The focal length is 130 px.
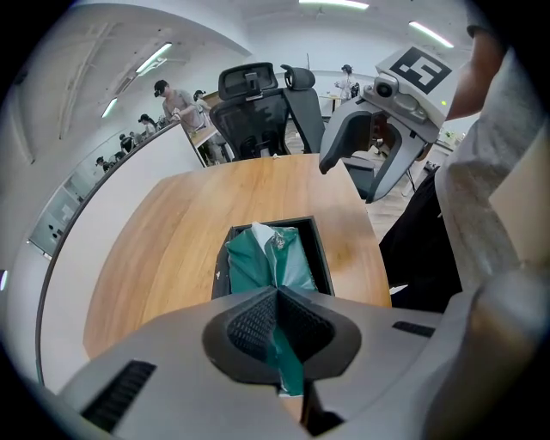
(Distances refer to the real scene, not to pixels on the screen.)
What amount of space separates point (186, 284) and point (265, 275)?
0.830 feet

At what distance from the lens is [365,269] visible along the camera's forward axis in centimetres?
21.0

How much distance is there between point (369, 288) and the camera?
0.189 m

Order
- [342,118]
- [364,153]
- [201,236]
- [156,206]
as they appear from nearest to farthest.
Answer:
[342,118]
[201,236]
[156,206]
[364,153]

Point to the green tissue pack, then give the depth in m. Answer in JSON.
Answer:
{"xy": [255, 265], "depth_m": 0.125}

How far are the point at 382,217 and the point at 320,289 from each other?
4.793 feet

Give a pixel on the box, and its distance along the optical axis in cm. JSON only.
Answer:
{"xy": [321, 257], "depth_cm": 15.2}

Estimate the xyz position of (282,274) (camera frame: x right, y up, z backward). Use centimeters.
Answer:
(0.7, -5.2, -12.0)

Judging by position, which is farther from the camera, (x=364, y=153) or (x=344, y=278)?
(x=364, y=153)

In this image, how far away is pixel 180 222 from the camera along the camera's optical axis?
37.5 cm

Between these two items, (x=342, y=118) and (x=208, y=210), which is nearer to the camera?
(x=342, y=118)

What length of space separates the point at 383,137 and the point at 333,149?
10.1cm

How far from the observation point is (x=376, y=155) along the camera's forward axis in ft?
6.042

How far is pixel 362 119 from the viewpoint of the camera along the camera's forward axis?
4.65 inches

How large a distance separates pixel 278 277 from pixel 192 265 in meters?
0.262

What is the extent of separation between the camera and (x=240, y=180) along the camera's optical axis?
0.449 meters

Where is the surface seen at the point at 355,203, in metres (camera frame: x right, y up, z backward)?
(0.212, 0.047, -0.308)

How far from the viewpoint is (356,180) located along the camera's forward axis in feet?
1.867

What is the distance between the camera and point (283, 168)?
455mm
